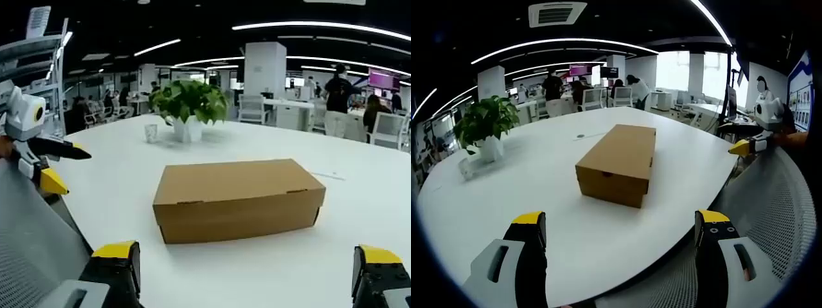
lens-to-shoe box seen at (237, 197) distance = 0.3 m.
distance camera to the surface at (311, 11) = 2.6 m.
depth of the surface at (203, 257) = 0.3 m.
sensor-to-surface at (245, 50) distance = 5.2 m.
the surface at (383, 88) depth (from camera) = 2.1 m.
the surface at (107, 64) camera depth = 5.5 m.
